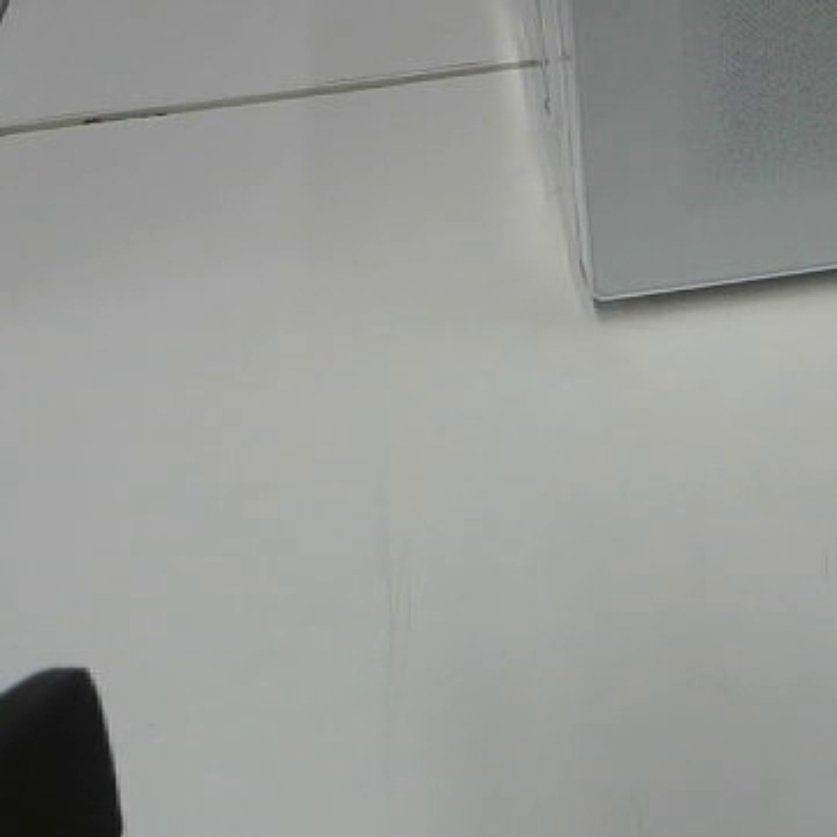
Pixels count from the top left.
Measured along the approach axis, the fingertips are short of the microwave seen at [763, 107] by 379 mm.
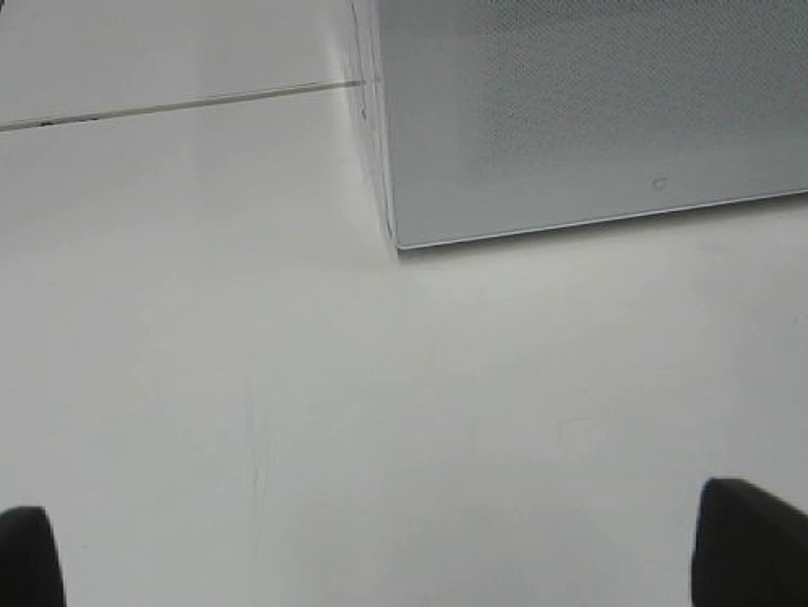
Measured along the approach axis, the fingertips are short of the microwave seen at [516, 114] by 380 mm.
